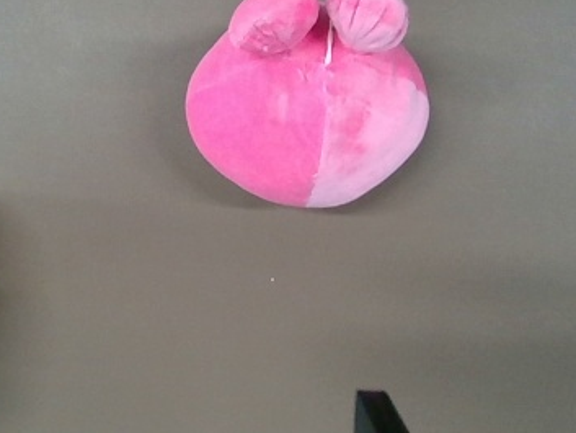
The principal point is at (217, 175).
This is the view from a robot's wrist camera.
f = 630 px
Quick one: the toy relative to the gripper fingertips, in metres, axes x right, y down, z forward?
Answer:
(0.070, -0.109, 0.266)
